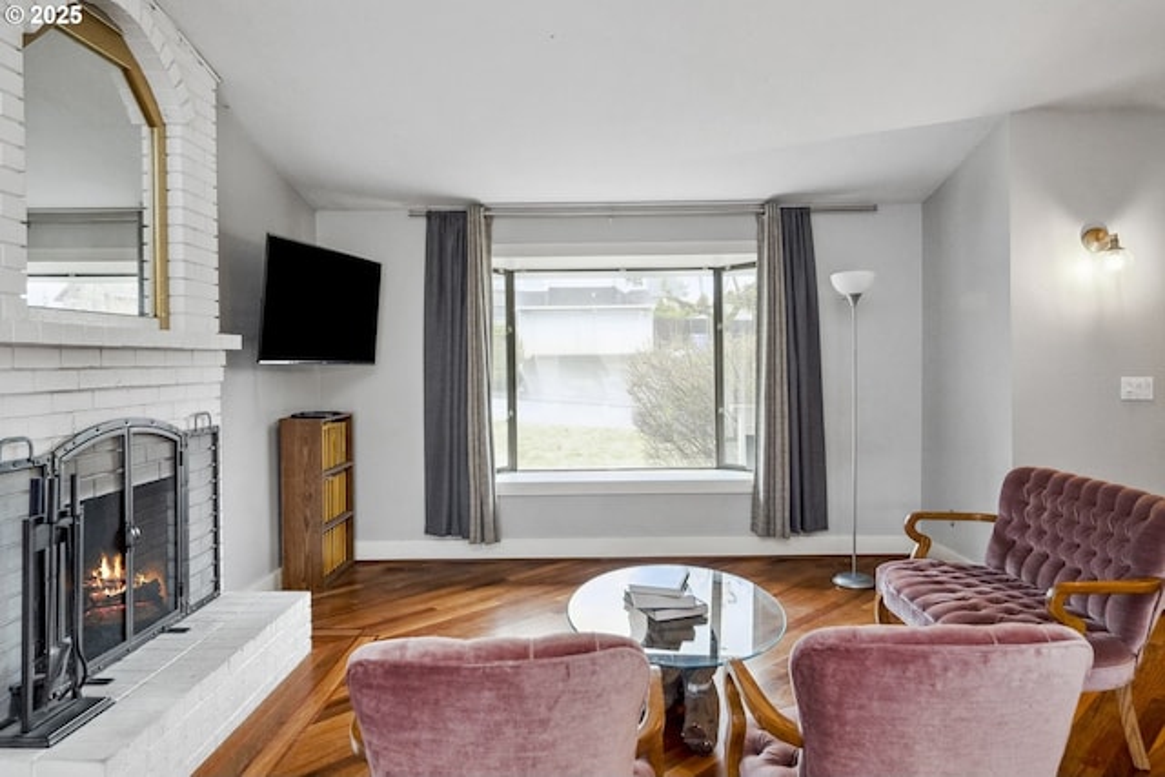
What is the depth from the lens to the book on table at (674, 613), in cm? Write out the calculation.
Edges: (644, 614), (708, 607)
Real size across the view ≈ 22.4 cm
Apparent size = √((708 - 644)² + (614 - 607)²) = 64 px
Focal length ≈ 680 px
Distance from the camera = focal length · real size / apparent size = 680 · 22.4 / 64 = 238.0 cm
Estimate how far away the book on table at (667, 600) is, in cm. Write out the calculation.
Edges: (625, 600), (699, 601)
Real size across the view ≈ 27.3 cm
Apparent size = √((699 - 625)² + (601 - 600)²) = 74 px
Distance from the camera = focal length · real size / apparent size = 680 · 27.3 / 74 = 250.9 cm
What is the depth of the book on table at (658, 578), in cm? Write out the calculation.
Edges: (628, 577), (688, 580)
Real size across the view ≈ 24.2 cm
Apparent size = √((688 - 628)² + (580 - 577)²) = 60 px
Distance from the camera = focal length · real size / apparent size = 680 · 24.2 / 60 = 274.3 cm
